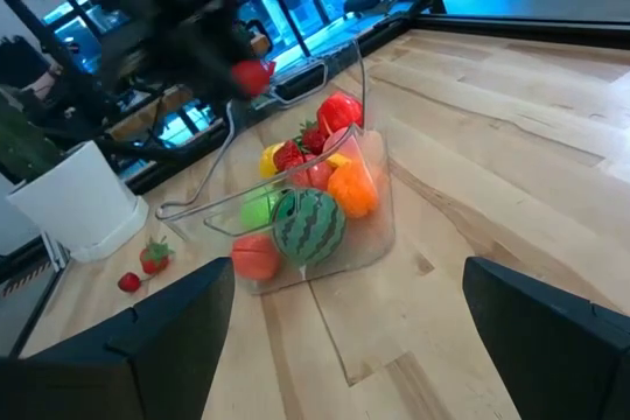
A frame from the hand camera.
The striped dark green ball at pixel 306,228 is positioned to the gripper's left.
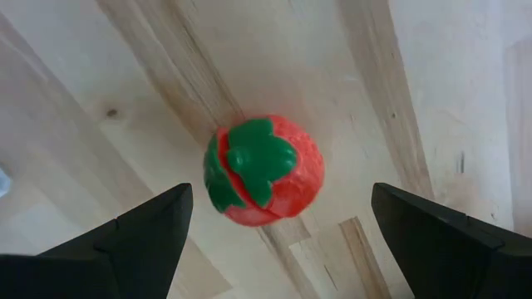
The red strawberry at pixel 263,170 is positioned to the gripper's left.
